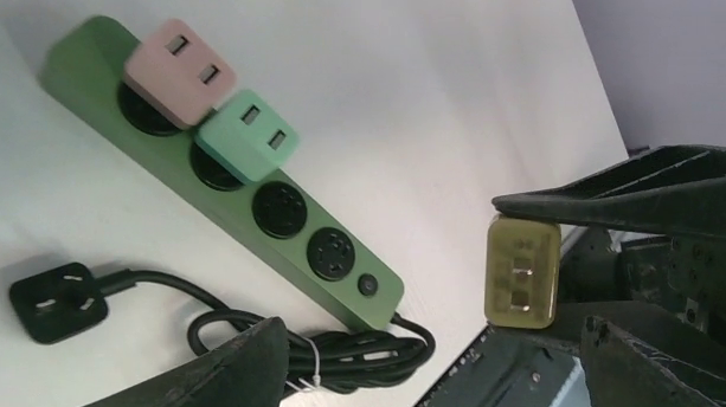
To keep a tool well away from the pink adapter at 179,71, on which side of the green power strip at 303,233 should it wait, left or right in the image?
right
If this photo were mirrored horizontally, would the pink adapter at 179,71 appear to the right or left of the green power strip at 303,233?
right
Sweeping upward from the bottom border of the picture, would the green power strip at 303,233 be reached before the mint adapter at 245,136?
yes
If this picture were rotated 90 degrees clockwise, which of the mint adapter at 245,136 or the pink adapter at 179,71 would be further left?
the mint adapter
